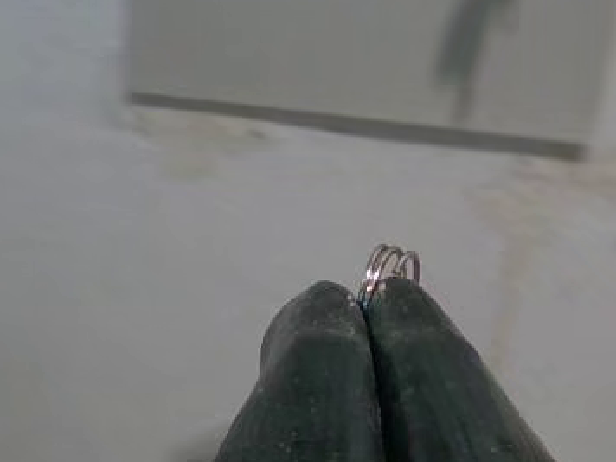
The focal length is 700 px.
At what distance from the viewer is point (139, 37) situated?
44.8cm

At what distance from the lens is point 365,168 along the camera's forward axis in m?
0.44

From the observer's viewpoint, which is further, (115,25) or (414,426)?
(115,25)

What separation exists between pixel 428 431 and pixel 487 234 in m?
0.38

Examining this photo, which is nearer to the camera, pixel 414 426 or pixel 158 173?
pixel 414 426

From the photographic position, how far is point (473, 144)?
1.379 feet

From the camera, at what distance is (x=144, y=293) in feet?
1.65

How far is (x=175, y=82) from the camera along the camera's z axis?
0.45 meters

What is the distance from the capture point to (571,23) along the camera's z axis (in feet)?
1.28

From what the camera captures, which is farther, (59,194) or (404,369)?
(59,194)

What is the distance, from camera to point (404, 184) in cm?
43.6

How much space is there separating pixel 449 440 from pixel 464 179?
1.233ft

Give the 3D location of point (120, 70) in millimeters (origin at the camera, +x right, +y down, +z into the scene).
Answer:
(-121, -103, 458)

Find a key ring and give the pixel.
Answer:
[391, 263]

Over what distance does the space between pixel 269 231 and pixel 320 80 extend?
0.10m

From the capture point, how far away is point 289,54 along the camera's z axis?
42.9 centimetres

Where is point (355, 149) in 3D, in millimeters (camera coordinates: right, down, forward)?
(29, -50, 438)

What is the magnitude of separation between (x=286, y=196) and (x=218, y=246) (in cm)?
6.1
